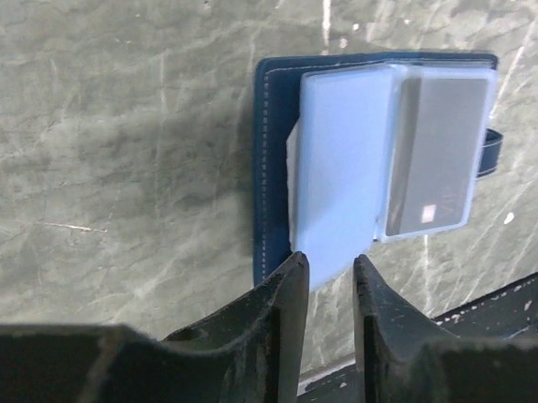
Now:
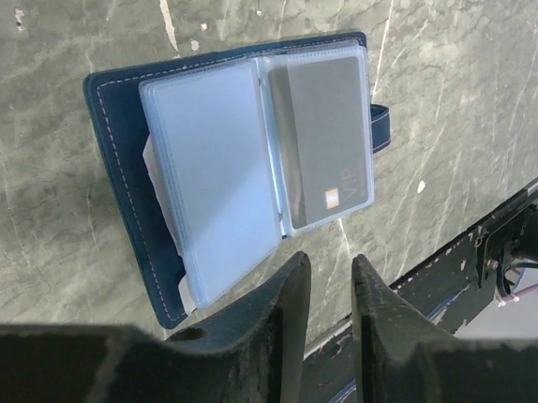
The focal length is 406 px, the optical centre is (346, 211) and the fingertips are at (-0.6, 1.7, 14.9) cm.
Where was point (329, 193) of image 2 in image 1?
[427, 208]
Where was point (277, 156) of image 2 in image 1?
[389, 163]
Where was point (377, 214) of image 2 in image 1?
[461, 236]
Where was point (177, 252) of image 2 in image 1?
[289, 234]
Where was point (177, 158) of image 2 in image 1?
[314, 149]
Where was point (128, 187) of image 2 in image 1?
[265, 168]
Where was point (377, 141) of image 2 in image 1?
[484, 165]
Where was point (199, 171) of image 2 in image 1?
[327, 164]
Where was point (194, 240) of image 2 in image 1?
[308, 227]
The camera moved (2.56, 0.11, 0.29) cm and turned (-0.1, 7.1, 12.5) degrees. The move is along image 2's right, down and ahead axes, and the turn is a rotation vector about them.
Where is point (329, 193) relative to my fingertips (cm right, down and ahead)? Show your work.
In image 1: (427, 208)
Lens distortion: small
Corrected for the turn = (427, 208) rotated by (0.1, -7.1, -12.5) degrees = (373, 196)
Shift in x = 373 - 329 = 44 px
Pixels from centre = 373 - 346 = 27 px
Depth = (focal length · move right - pixels from centre · move ahead) / shift = (406 · 2.56 - 27 · 0.29) / 44 = (1039.36 - 7.83) / 44 = 1031.53 / 44 = 23.4 cm
Right of the camera = (x - centre x) · depth / focal length = (329 - 346) · 23.4 / 406 = -1.0 cm
Down from the camera = (y - centre y) · depth / focal length = (193 - 211) · 23.4 / 406 = -1.0 cm
From the fingertips = (right, down, depth) - fingertips = (-1.0, -1.0, 23.4) - (-0.6, 1.7, 14.9) = (-0.4, -2.7, 8.5) cm
Between the fingers? no
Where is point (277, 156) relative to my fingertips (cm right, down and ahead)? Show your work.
In image 1: (389, 163)
Lens distortion: small
Corrected for the turn = (389, 163) rotated by (0.1, -7.1, -12.5) degrees = (328, 160)
Shift in x = 328 - 277 = 51 px
Pixels from centre = 328 - 346 = -18 px
Depth = (focal length · move right - pixels from centre · move ahead) / shift = (406 · 2.56 - (-18) · 0.29) / 51 = (1039.36 - (-5.22)) / 51 = 1044.58 / 51 = 20.5 cm
Right of the camera = (x - centre x) · depth / focal length = (277 - 346) · 20.5 / 406 = -3.5 cm
Down from the camera = (y - centre y) · depth / focal length = (156 - 211) · 20.5 / 406 = -2.8 cm
From the fingertips = (right, down, depth) - fingertips = (-3.5, -2.8, 20.5) - (-0.6, 1.7, 14.9) = (-2.9, -4.5, 5.6) cm
Between the fingers? no
